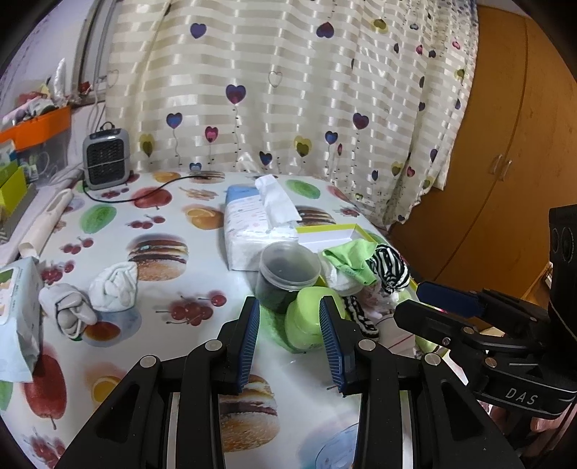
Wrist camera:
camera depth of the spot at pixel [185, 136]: 53 cm
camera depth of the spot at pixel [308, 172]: 77 cm
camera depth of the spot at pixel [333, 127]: 65 cm
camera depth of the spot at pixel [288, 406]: 17 cm
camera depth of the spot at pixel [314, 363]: 22 cm
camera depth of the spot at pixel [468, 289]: 74 cm
